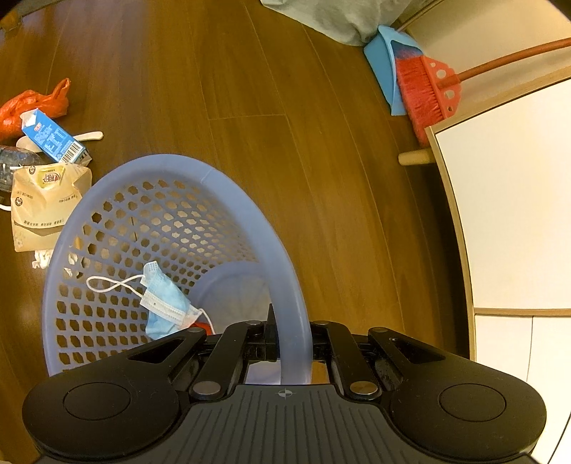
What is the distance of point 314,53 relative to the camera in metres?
0.508

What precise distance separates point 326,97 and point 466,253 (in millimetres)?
442

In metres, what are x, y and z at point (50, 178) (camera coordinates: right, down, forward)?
(-0.280, -0.086, 0.244)

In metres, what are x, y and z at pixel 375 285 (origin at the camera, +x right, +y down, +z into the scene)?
(0.199, 0.073, 0.532)

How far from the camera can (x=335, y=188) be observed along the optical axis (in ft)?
1.641

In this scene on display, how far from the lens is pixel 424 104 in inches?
21.36

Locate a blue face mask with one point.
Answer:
(164, 303)

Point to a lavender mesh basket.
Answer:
(171, 221)

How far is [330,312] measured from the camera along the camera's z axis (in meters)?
0.482

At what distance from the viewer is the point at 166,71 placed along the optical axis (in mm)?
377

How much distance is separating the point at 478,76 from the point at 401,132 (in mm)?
299

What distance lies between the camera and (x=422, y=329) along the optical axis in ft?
1.946

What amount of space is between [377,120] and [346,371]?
2.094 feet

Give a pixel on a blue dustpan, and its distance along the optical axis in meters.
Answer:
[385, 61], 0.527 meters

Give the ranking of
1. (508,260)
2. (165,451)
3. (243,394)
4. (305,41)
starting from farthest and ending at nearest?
(305,41) → (508,260) → (243,394) → (165,451)

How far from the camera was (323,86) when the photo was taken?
507 millimetres

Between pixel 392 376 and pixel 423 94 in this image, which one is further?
pixel 423 94

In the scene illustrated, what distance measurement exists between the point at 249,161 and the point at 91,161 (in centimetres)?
25.5

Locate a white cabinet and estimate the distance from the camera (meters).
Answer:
(507,200), 0.363 meters

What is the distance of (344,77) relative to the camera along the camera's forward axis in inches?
21.11

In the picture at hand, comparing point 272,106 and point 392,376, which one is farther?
point 272,106

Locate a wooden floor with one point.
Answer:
(321, 150)
